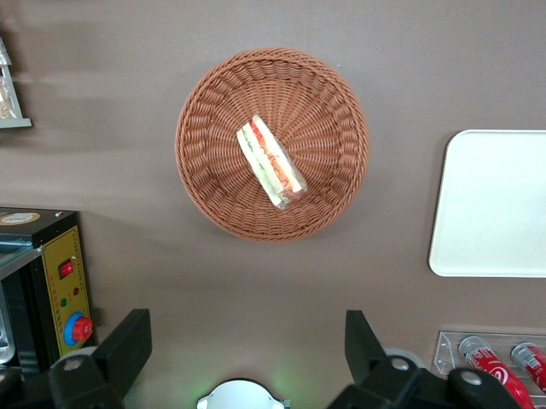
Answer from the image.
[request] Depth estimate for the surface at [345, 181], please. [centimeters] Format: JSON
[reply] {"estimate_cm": 52.7}
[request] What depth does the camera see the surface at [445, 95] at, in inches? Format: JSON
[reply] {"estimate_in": 20.6}
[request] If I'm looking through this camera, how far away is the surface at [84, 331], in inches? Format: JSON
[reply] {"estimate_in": 23.0}
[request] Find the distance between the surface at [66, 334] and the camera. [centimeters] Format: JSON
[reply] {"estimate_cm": 55.1}
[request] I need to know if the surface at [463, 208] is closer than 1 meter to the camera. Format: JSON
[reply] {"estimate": true}
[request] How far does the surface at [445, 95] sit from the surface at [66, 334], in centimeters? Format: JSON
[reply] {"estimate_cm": 73.5}
